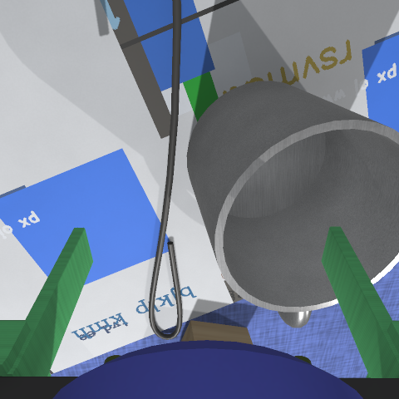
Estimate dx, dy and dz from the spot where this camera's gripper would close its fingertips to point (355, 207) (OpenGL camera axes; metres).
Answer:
(0.074, 0.012, -0.043)

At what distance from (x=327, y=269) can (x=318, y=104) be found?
6.1 centimetres

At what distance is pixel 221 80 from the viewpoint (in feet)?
0.558

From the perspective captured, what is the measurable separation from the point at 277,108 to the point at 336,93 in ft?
0.243

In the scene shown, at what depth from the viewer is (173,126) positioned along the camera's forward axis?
0.568 ft

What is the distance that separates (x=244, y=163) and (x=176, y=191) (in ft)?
0.290

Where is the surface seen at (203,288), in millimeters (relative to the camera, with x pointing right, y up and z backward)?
(3, -62, -233)

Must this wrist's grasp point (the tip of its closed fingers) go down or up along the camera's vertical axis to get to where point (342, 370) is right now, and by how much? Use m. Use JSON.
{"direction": "down", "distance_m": 0.140}

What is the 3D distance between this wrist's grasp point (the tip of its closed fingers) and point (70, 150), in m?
0.095

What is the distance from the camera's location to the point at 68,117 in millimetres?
166

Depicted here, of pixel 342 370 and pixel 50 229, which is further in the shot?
pixel 342 370

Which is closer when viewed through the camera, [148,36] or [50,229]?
[148,36]

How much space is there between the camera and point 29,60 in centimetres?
15.2

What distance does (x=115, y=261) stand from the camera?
0.211 m

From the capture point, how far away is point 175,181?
192 mm

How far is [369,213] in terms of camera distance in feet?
0.514

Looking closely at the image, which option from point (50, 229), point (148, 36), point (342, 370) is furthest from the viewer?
point (342, 370)

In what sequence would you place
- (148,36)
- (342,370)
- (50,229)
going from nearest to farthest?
(148,36), (50,229), (342,370)

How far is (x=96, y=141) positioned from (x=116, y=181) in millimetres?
24

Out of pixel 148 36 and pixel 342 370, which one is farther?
pixel 342 370

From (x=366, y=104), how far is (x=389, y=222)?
0.078m

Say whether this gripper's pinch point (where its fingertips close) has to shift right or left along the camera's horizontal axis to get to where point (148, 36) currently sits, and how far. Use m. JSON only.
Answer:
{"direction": "left", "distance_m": 0.026}

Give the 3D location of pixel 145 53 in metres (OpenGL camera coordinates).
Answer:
(-0.025, 0.069, -0.159)

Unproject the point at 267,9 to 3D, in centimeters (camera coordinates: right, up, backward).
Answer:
(3.2, 8.9, -15.8)

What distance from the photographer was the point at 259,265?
0.536 ft

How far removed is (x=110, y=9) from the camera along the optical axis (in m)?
0.148
